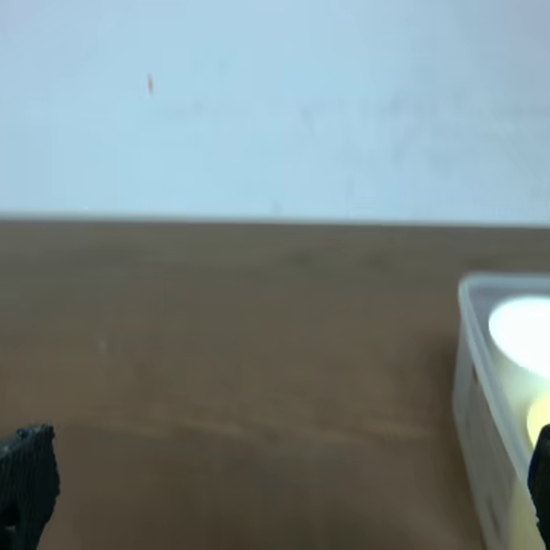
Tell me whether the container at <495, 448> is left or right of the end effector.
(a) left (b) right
(b) right

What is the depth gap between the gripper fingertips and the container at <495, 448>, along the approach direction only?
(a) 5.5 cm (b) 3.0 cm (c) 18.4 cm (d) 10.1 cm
(d) 10.1 cm

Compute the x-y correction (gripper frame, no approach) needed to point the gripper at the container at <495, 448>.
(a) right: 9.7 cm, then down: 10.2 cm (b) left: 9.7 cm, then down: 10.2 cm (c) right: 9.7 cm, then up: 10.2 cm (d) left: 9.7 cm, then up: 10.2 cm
(a) right: 9.7 cm, then down: 10.2 cm

